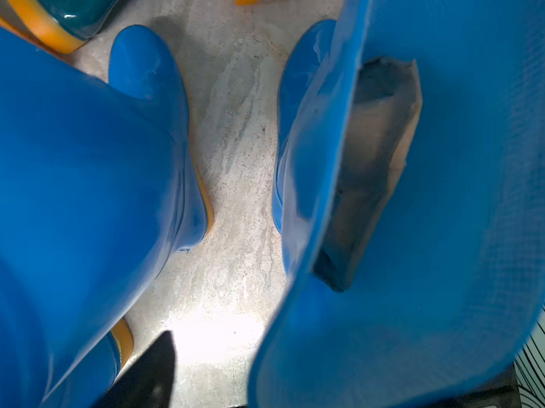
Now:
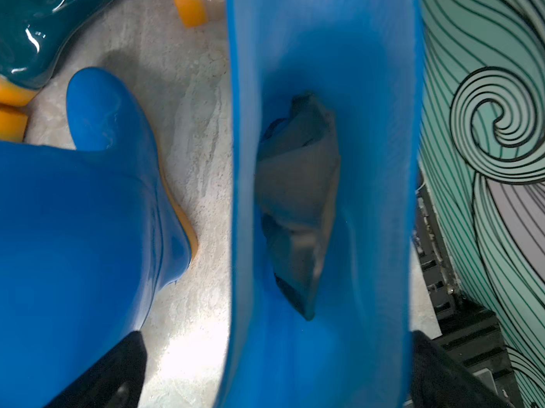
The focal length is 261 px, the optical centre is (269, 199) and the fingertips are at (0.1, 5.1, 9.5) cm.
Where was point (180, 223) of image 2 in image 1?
[201, 194]
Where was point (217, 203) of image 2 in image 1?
[239, 182]
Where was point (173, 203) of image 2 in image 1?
[196, 173]
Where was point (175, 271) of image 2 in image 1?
[190, 239]
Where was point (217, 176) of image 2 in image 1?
[243, 155]
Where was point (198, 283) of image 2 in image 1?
[207, 260]
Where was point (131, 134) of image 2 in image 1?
[168, 94]
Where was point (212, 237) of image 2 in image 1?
[229, 216]
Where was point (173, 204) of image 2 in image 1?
[196, 174]
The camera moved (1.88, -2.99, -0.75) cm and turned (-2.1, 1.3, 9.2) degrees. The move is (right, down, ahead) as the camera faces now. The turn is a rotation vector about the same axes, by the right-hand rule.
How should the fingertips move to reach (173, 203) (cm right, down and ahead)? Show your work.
In image 1: (196, 173)
Lens distortion: small, but non-square pixels can throw off triangulation
Depth by eye ≈ 32.1 cm
Right of the camera = (x − centre x) × depth ÷ focal length = (173 − 269) × 32.1 ÷ 261 = -11.8 cm
Down from the camera = (y − centre y) × depth ÷ focal length = (203 − 199) × 32.1 ÷ 261 = 0.5 cm
Offset = (right, down, depth) − fingertips = (-11.8, 0.5, 32.1) − (0.1, 5.1, 9.5) = (-11.9, -4.6, 22.6) cm
Is that point where the fingertips would close? no
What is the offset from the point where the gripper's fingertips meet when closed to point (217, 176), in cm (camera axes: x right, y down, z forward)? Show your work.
In image 1: (243, 155)
Lens distortion: small, but non-square pixels can throw off triangulation
Depth by eye ≈ 34.3 cm
Right of the camera ≈ -6.9 cm
Down from the camera ≈ -2.8 cm
Offset = (right, down, depth) − fingertips = (-6.9, -2.8, 34.3) − (0.1, 5.1, 9.5) = (-7.0, -7.9, 24.8) cm
Is that point where the fingertips would close? no
